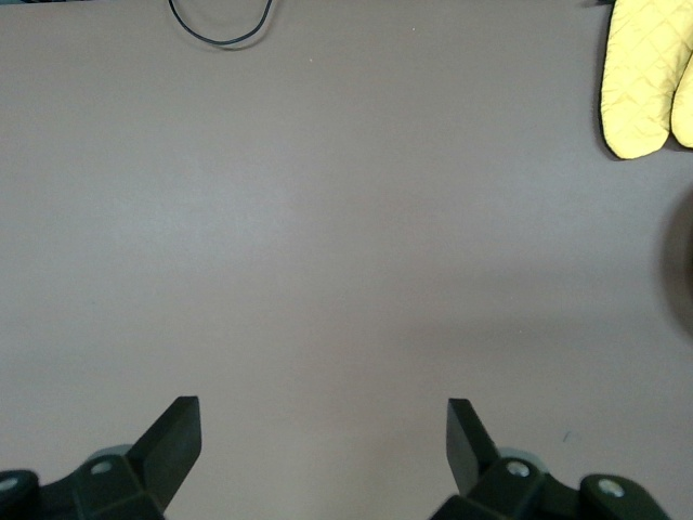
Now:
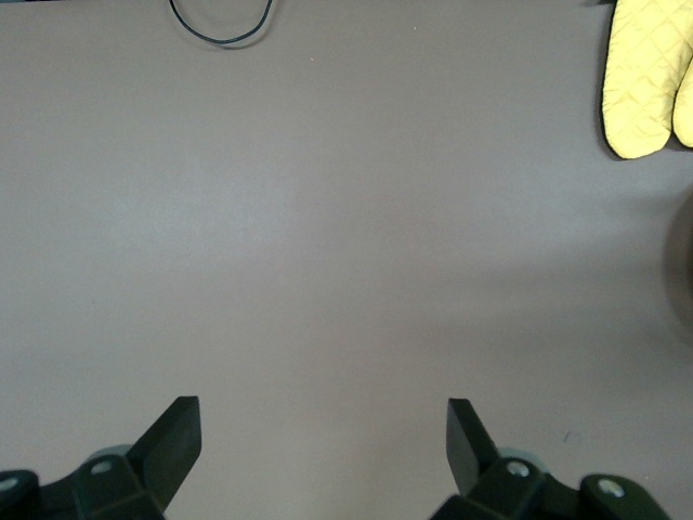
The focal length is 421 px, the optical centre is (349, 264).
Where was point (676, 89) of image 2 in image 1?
[674, 89]
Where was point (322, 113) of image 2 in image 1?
[321, 113]
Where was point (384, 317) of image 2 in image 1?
[384, 318]
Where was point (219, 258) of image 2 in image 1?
[218, 258]
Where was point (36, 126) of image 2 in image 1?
[36, 127]
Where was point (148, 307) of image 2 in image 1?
[148, 307]
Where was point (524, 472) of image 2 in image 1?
on the gripper
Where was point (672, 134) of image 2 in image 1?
[671, 135]
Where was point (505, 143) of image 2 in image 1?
[503, 143]
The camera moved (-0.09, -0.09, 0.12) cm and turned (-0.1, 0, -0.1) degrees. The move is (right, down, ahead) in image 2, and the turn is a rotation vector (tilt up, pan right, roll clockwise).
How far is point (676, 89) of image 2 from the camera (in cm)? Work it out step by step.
Same point in image 1: (674, 89)
Lens distortion: small
Corrected for the turn = (674, 89) rotated by (0.1, 0, 0.1) degrees = (675, 89)
Disparity in x = 675 - 676 = -1 px, too small to triangulate
Depth by eye ≈ 58.5 cm
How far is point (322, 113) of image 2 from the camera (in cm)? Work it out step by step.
Same point in image 1: (321, 113)
Lens distortion: small
Corrected for the turn = (321, 113) rotated by (0.1, 0, 0.1) degrees = (321, 112)
Disparity in x = 321 - 322 = -1 px, too small to triangulate
Depth by eye ≈ 61.4 cm
